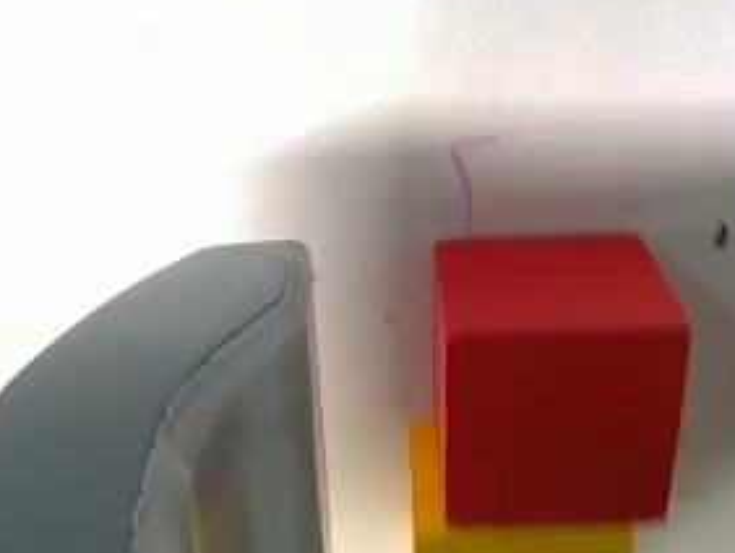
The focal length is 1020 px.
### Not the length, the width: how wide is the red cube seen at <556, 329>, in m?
0.041 m

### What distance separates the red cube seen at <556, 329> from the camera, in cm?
16.7 cm

